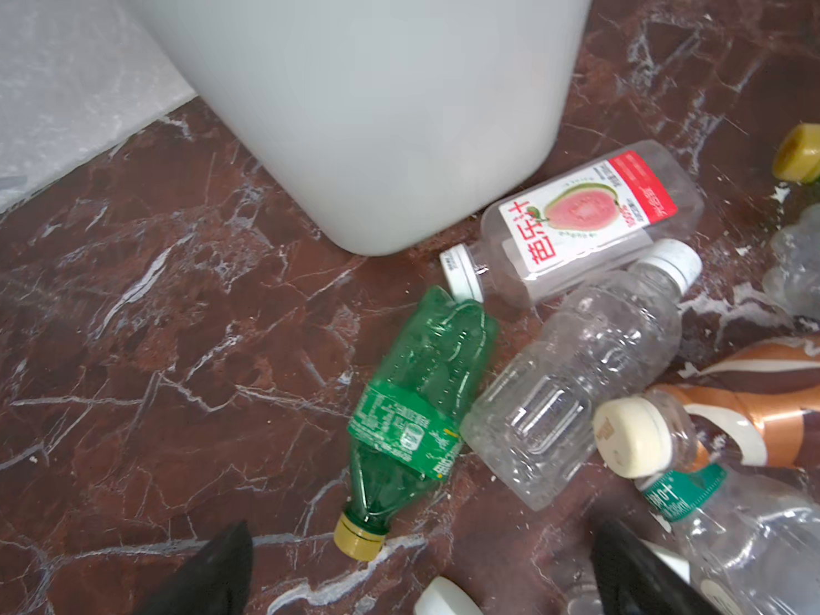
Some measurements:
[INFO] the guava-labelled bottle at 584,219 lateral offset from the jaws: right by 10 cm
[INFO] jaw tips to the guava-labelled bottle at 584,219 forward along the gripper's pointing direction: 17 cm
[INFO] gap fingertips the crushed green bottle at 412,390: 13 cm
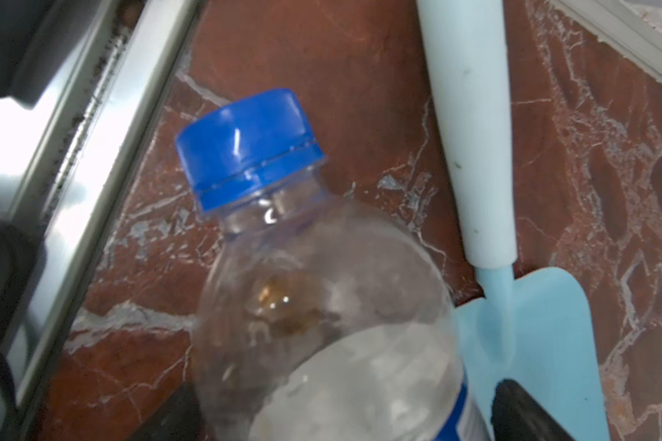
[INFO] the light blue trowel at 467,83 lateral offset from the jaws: right by 4 cm
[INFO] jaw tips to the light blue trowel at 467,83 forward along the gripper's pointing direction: 5 cm
